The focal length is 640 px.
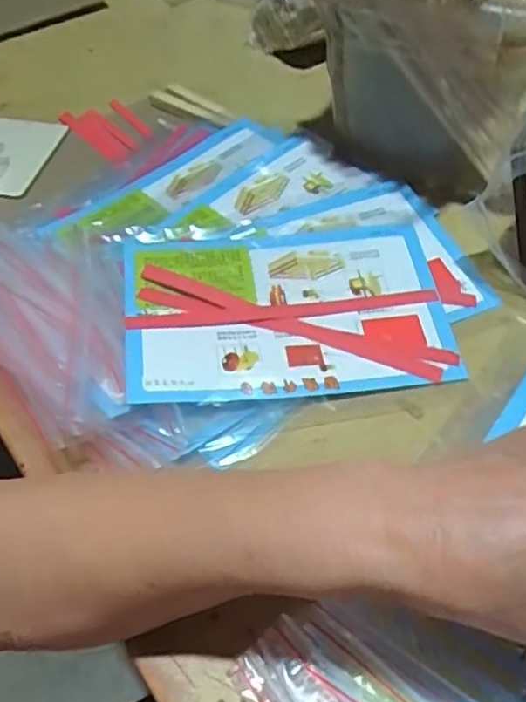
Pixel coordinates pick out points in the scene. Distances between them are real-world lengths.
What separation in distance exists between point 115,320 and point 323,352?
5.51 inches

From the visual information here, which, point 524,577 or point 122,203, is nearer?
point 524,577

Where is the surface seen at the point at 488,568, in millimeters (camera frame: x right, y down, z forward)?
(77, 75, 212)

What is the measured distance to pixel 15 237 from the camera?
49.4cm

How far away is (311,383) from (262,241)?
13.7 centimetres

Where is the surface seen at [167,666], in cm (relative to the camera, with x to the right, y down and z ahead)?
(-4.7, 15.6, 30.9)

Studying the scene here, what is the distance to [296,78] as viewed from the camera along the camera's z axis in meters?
0.705

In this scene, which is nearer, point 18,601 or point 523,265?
point 18,601

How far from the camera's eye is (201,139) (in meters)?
0.586

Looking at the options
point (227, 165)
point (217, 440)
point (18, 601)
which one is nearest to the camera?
point (18, 601)

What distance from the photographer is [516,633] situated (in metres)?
0.220

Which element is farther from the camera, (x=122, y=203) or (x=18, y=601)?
(x=122, y=203)

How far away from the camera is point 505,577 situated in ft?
0.691

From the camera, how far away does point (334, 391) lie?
1.330 ft

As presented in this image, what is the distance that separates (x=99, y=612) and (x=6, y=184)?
416mm

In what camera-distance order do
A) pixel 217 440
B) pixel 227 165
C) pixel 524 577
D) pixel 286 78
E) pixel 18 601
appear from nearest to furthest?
1. pixel 524 577
2. pixel 18 601
3. pixel 217 440
4. pixel 227 165
5. pixel 286 78

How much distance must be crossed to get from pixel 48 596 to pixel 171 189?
35.4cm

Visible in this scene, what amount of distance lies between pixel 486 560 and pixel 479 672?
0.115 m

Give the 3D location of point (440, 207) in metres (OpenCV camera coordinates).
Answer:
(0.146, -0.117, 0.527)

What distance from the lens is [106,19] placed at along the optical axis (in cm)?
85.4

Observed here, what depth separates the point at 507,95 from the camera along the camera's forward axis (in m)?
0.459

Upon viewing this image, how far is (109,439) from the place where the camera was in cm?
38.0

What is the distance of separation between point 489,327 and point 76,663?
0.966 metres
